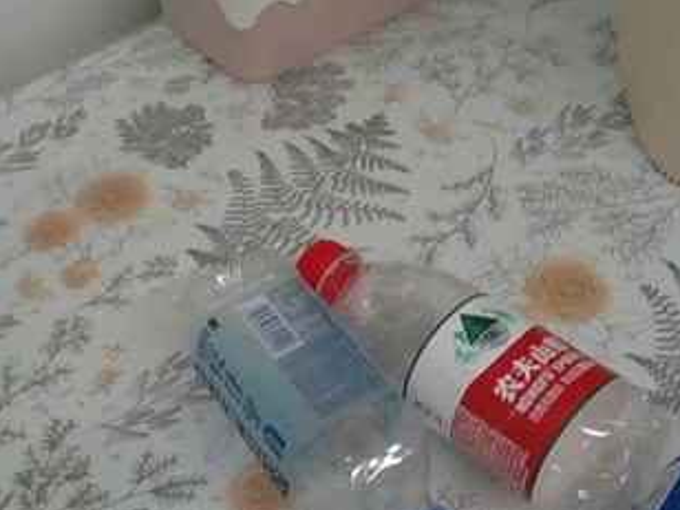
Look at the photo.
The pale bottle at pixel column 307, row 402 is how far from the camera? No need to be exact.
14 inches
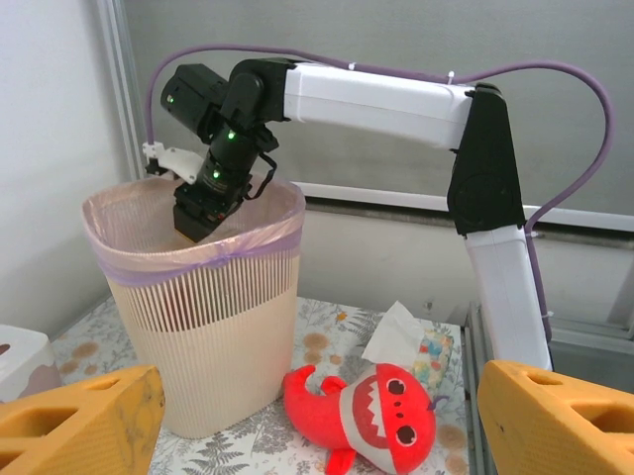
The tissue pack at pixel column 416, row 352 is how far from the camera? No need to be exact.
23 inches
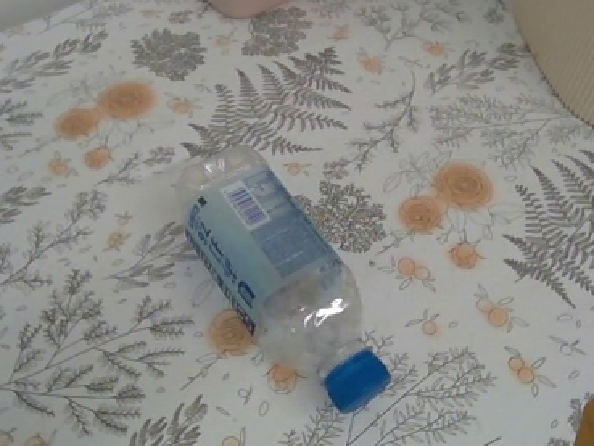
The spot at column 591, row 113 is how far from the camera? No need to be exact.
19 inches
